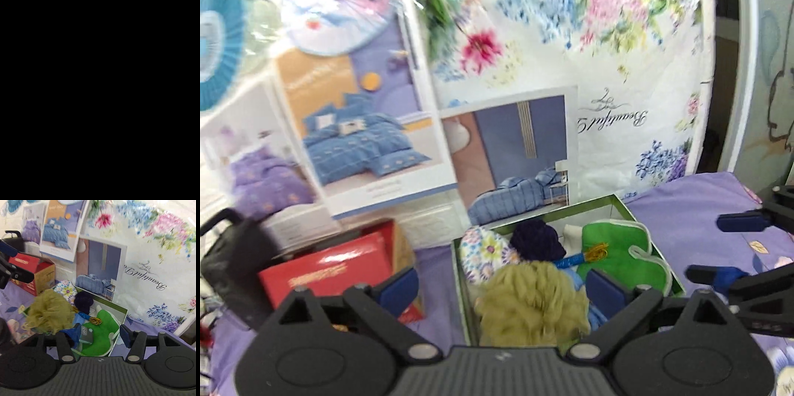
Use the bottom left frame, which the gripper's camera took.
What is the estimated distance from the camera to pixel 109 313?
1.100 ft

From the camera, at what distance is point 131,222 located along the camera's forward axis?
0.26 metres

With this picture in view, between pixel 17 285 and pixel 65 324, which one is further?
pixel 17 285

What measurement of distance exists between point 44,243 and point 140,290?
0.43m

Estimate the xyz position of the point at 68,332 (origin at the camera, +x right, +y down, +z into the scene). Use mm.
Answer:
(-28, 33, 101)

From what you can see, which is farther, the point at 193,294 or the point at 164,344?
the point at 193,294

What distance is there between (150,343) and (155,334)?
0.35 m

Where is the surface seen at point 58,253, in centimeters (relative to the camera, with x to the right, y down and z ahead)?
(-15.6, -17.5, 39.8)

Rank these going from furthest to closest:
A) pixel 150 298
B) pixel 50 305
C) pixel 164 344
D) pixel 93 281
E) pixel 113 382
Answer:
pixel 93 281
pixel 150 298
pixel 50 305
pixel 164 344
pixel 113 382

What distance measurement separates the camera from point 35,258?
1.169ft

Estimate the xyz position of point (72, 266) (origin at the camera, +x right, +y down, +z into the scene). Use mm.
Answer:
(-103, -129, 435)

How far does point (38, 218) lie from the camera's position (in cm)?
36.2

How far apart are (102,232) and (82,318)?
0.28 m

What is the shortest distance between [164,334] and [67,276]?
1.492 ft

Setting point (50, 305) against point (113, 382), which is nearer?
point (113, 382)

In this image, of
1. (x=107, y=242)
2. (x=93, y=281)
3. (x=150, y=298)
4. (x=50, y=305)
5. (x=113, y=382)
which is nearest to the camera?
(x=113, y=382)

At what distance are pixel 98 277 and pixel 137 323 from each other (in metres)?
0.23

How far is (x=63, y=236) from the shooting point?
1.178 ft

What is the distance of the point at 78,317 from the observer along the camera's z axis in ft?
1.14

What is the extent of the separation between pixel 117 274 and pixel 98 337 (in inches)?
7.91

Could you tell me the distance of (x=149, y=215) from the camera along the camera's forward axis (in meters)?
0.23

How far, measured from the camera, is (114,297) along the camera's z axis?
16.14 inches

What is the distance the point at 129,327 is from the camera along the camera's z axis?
0.39 m
